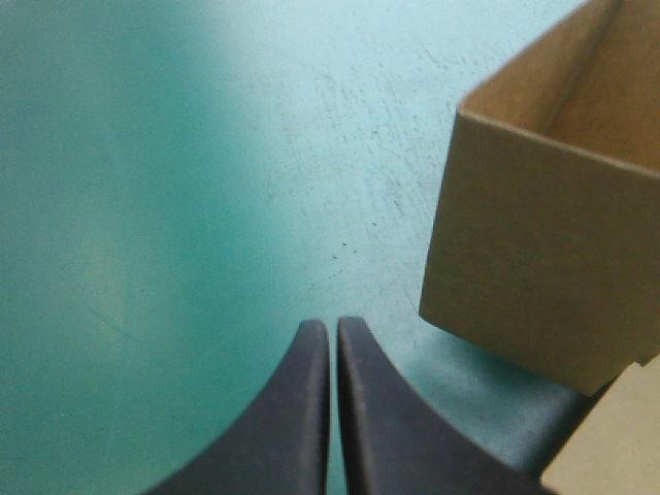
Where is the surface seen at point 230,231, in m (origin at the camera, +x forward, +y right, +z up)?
(0.406, -0.076, -0.007)

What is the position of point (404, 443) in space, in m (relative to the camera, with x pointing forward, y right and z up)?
(0.069, 0.011, -0.030)

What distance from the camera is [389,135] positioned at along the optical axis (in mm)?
440

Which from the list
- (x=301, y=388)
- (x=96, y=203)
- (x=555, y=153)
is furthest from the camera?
(x=96, y=203)

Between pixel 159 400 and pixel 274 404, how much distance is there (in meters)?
0.301

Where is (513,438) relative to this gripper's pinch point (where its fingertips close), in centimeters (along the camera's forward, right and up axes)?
(19.7, 11.4, -10.2)

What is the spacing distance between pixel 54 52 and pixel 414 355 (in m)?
0.462

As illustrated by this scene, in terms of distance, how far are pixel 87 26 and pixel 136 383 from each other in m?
0.383

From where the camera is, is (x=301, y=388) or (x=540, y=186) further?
(x=540, y=186)

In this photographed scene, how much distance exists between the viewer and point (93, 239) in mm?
413

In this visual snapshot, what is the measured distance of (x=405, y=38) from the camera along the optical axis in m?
0.494

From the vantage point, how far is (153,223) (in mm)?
416

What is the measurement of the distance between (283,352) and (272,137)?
0.623 ft

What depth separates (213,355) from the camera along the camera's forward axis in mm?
360

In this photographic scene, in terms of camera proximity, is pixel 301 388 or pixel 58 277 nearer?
pixel 301 388

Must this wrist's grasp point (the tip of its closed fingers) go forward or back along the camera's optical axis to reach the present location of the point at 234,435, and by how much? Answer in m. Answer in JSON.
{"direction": "back", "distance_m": 0.048}

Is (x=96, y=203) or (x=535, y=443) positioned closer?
(x=535, y=443)

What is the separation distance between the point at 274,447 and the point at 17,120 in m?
0.516

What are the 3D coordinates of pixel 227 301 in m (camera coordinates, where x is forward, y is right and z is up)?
(0.378, -0.073, -0.059)

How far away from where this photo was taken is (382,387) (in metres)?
0.085

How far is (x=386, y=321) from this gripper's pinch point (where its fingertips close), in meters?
0.247

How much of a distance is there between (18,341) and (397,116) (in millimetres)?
348

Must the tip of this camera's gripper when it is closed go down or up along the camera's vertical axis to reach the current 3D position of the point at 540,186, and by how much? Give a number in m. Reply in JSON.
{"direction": "up", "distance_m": 0.043}

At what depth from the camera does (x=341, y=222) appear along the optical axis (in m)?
0.402

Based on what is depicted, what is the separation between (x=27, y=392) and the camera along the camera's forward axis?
0.358m

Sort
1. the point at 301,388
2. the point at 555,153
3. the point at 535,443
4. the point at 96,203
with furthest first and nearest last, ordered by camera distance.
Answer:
the point at 96,203, the point at 535,443, the point at 555,153, the point at 301,388

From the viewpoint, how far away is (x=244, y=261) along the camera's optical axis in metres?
0.392
